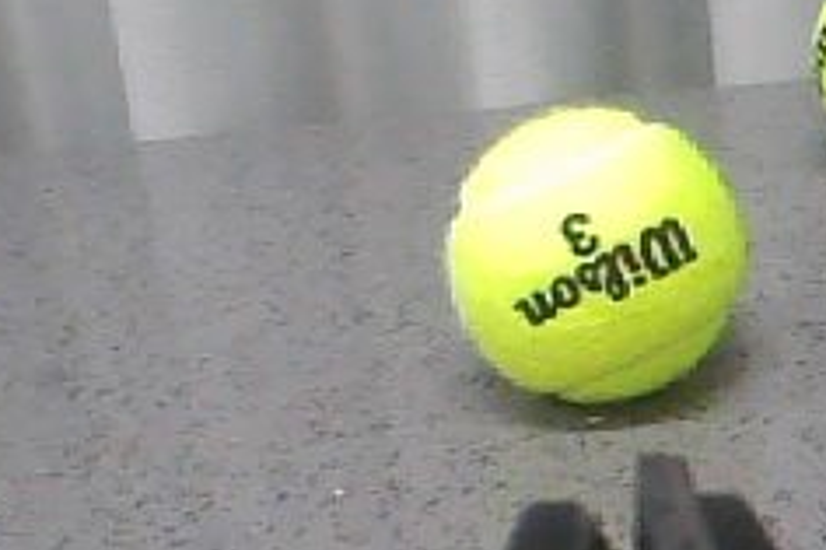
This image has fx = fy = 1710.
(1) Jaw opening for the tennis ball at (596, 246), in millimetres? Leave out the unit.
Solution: 65
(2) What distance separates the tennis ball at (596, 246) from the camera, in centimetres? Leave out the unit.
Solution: 36.7
